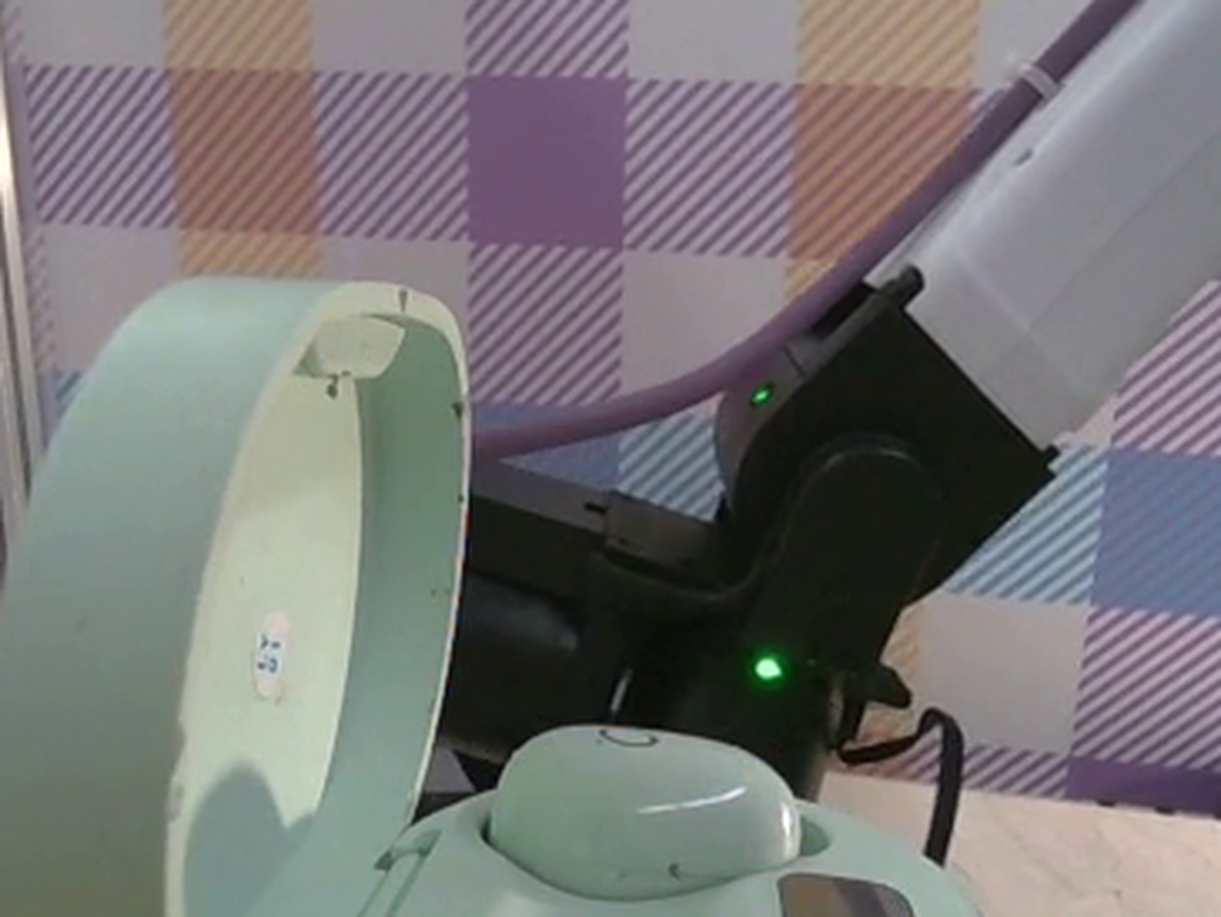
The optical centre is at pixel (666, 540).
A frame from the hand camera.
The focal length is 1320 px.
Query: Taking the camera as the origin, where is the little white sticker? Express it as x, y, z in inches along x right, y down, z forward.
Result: [-1.0, 0.3, 3.2]
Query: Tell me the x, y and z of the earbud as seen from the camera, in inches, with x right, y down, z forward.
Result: [-0.1, 0.6, 3.1]
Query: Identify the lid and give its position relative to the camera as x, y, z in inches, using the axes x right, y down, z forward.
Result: [-0.9, 0.6, 2.1]
